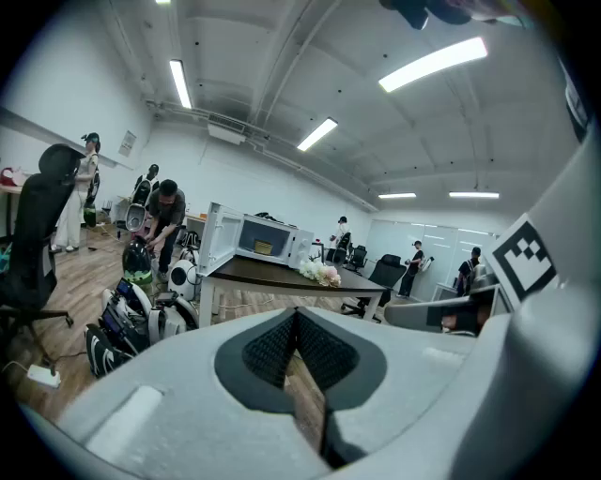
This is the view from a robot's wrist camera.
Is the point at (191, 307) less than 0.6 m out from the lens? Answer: No
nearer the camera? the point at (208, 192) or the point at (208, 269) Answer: point at (208, 269)
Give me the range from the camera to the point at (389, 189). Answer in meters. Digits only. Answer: 4.75
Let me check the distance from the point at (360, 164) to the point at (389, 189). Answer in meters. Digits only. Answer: 1.65
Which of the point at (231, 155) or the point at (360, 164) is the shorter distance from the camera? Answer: point at (231, 155)
